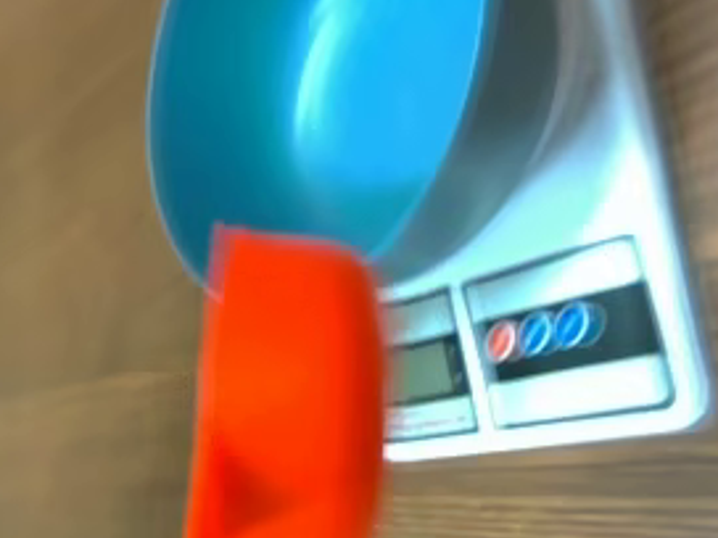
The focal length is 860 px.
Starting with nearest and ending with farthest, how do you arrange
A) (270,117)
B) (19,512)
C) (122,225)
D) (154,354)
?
(270,117), (154,354), (122,225), (19,512)

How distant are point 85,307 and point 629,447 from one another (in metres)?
0.398

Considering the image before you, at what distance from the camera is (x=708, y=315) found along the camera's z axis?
28.9 centimetres

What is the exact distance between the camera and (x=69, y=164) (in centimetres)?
62.1

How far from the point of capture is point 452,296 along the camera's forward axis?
332mm

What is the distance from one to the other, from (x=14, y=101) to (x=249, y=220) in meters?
0.458

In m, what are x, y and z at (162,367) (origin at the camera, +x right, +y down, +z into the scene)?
(-0.119, 0.059, 0.504)

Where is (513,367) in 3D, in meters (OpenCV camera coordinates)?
(0.053, 0.036, 0.315)

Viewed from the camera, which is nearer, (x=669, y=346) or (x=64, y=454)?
(x=669, y=346)

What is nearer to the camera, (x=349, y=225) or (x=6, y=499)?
(x=349, y=225)

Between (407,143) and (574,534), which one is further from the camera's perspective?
(407,143)

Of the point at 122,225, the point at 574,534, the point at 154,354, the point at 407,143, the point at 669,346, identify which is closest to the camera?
the point at 669,346

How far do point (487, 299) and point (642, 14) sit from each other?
0.357ft

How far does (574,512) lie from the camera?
0.312 m

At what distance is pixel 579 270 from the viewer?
297mm

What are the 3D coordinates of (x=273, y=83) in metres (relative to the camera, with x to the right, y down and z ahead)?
(-0.037, -0.077, 0.364)

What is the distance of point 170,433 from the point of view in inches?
19.41

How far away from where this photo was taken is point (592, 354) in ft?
0.967

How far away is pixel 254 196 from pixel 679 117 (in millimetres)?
155

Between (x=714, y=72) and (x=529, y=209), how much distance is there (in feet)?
0.225

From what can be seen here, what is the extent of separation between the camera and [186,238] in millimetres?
322

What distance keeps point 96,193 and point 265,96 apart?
265 mm

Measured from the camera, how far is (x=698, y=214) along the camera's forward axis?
0.295 m
